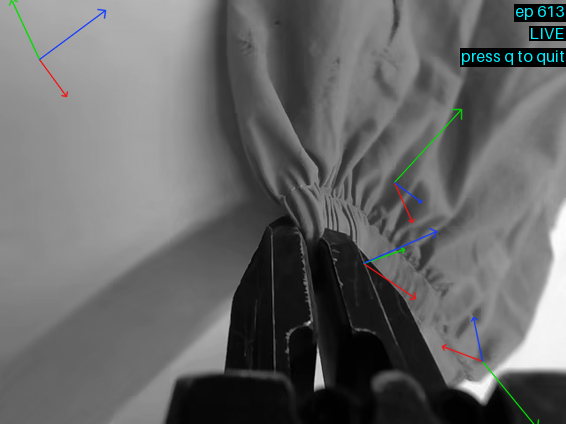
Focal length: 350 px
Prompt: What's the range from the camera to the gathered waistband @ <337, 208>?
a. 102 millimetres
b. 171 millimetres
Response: a.

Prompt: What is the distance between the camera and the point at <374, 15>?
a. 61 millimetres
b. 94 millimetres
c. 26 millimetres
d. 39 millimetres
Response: b.

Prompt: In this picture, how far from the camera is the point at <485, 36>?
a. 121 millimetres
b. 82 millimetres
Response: a.

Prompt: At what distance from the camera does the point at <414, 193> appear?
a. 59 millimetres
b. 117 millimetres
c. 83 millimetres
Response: b.

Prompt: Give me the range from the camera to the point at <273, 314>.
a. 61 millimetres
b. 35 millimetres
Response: a.

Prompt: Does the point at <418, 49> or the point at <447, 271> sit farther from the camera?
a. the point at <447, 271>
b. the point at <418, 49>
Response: a.

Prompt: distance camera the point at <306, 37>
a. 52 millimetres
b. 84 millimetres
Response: b.

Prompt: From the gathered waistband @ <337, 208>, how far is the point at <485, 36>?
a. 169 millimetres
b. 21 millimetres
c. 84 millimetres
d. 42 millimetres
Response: c.

